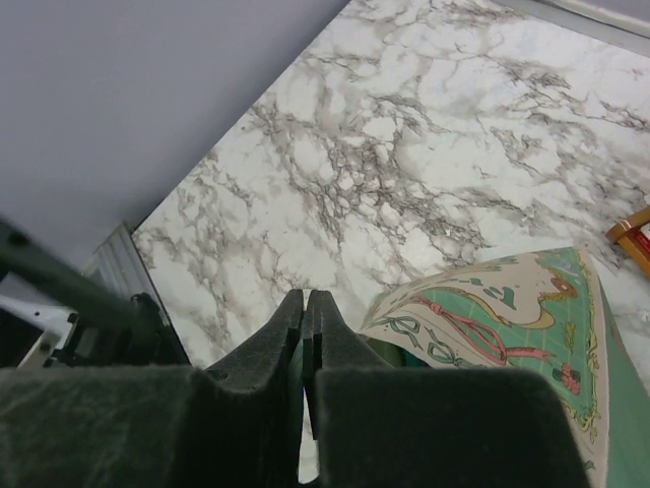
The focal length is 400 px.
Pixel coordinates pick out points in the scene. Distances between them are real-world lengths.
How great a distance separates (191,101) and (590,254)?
2.160ft

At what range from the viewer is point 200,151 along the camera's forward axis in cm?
79.0

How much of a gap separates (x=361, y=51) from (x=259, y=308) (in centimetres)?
45.5

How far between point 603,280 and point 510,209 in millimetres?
121

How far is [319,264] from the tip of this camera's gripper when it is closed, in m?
0.412

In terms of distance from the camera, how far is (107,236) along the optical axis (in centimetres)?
80.5

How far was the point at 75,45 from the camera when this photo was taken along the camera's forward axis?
57.0 centimetres

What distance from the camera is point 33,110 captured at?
23.25 inches

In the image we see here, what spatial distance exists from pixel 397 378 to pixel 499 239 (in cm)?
47.0

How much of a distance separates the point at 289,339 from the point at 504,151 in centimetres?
48.3

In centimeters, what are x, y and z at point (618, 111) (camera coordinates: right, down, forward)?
(33.3, -15.4, 45.2)

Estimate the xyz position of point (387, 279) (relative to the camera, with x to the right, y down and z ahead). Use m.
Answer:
(0.077, 0.042, 0.507)

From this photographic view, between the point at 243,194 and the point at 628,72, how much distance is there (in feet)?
1.809

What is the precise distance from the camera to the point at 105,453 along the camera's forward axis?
0.030m

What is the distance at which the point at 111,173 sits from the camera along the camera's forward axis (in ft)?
2.365

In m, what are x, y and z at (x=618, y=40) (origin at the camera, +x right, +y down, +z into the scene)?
(0.356, -0.251, 0.483)

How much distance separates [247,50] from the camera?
28.09 inches

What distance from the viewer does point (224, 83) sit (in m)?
0.731

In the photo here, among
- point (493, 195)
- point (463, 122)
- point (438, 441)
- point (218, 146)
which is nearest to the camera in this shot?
point (438, 441)

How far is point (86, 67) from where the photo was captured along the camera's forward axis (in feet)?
1.951

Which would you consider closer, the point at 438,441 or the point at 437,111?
the point at 438,441

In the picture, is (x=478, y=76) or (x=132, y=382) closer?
(x=132, y=382)

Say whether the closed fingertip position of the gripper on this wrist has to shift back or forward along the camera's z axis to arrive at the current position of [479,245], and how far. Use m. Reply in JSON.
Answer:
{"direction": "forward", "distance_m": 0.321}

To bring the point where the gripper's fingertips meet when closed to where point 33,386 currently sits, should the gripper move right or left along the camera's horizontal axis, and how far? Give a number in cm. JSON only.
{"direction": "left", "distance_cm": 1.8}

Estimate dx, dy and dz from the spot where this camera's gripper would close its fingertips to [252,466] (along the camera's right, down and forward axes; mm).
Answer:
(-2, 9, -100)

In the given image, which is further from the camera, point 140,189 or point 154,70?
point 140,189

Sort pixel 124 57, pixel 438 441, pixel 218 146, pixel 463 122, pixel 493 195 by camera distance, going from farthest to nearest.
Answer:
1. pixel 218 146
2. pixel 124 57
3. pixel 463 122
4. pixel 493 195
5. pixel 438 441
